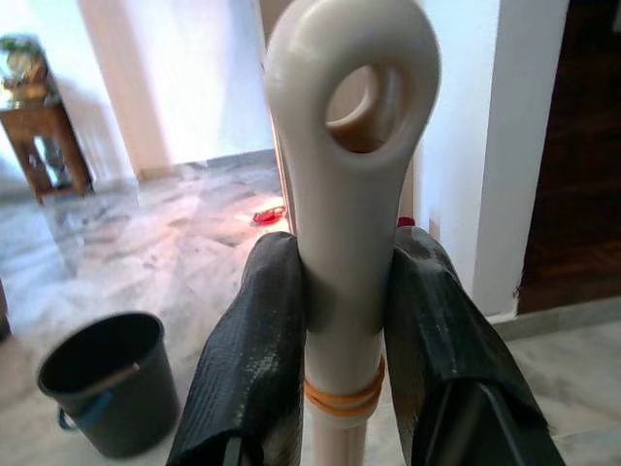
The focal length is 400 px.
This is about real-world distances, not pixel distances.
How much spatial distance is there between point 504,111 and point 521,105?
0.121ft

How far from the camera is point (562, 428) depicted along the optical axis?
33.17 inches

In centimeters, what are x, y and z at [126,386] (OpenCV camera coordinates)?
(-39.0, 32.1, 82.0)

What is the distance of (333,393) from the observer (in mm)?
104

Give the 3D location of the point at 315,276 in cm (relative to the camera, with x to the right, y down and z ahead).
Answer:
(0.0, 0.9, 8.0)

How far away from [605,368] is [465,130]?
669 millimetres

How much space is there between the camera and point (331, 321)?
8.7 centimetres

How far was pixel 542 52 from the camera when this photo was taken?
763 millimetres

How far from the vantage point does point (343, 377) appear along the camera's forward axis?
100 mm

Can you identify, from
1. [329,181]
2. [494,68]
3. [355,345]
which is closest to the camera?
[329,181]

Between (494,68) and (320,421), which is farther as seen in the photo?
(494,68)

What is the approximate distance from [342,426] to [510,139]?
2.794 feet

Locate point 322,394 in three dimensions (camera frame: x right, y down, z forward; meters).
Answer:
(0.002, 0.043, 0.104)

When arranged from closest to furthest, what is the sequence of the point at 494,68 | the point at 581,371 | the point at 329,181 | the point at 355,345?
the point at 329,181, the point at 355,345, the point at 494,68, the point at 581,371

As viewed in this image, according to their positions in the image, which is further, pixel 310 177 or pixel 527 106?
pixel 527 106

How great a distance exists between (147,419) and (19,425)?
1.413 feet

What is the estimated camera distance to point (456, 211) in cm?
100.1

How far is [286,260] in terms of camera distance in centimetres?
8.0

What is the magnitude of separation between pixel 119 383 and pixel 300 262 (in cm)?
87.9

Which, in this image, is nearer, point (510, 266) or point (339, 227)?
point (339, 227)

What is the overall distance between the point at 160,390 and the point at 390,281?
3.163 ft

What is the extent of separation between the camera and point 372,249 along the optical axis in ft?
0.253

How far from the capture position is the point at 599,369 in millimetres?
954
